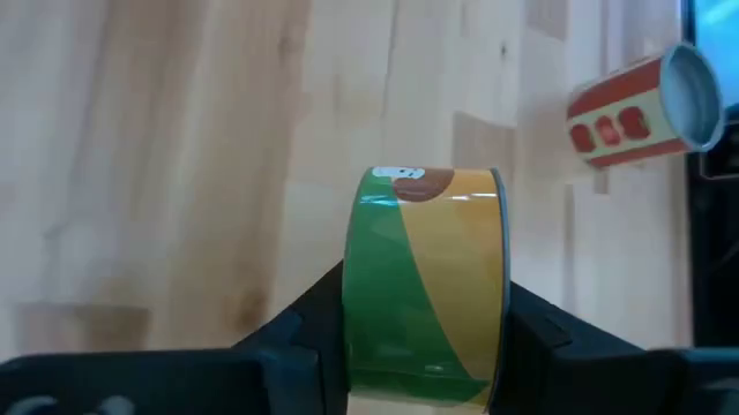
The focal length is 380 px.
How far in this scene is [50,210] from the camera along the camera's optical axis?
0.130m

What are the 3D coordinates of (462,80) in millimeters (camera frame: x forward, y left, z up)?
(214, -51, 75)

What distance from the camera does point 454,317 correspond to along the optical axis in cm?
7.4

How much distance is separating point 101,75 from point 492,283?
0.158 meters

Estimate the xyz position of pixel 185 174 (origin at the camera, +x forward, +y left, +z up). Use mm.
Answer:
(150, 75, 15)

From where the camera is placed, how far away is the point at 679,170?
0.975 feet

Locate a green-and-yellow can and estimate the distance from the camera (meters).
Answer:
[427,289], 0.075 meters

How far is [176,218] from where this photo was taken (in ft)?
0.482

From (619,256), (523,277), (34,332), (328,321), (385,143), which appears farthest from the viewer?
(619,256)

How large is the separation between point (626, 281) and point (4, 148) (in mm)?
336

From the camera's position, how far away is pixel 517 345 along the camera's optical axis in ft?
0.231

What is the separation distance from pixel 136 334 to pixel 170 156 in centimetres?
6.9

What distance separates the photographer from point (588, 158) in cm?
24.8

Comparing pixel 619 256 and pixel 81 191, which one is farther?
pixel 619 256

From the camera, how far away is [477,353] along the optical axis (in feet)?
0.242

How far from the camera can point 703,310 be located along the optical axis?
0.960 feet

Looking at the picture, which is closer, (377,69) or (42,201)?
(42,201)

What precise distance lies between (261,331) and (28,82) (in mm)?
139
